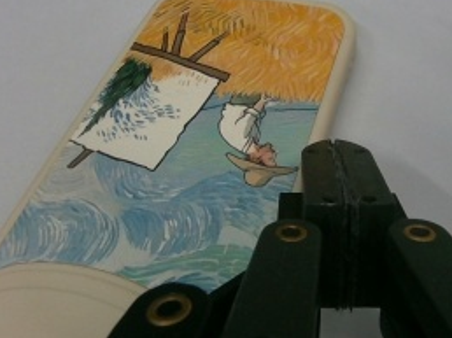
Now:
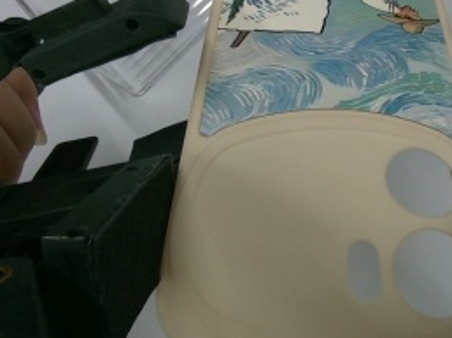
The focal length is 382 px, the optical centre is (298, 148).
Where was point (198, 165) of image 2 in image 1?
moved
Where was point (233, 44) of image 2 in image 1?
moved
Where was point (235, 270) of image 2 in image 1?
out of view
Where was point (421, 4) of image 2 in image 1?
moved
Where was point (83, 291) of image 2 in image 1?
out of view
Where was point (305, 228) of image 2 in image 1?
out of view
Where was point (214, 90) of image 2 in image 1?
moved
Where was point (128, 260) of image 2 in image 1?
out of view
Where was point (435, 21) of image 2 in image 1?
moved
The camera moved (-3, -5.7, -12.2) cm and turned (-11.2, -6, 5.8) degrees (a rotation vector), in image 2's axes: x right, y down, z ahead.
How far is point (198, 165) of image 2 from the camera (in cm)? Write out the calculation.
In image 1: it moved, so can't triangulate
Depth by eye ≈ 8.5 cm
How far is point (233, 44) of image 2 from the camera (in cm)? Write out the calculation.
In image 1: it moved, so can't triangulate
Depth by eye ≈ 10.2 cm
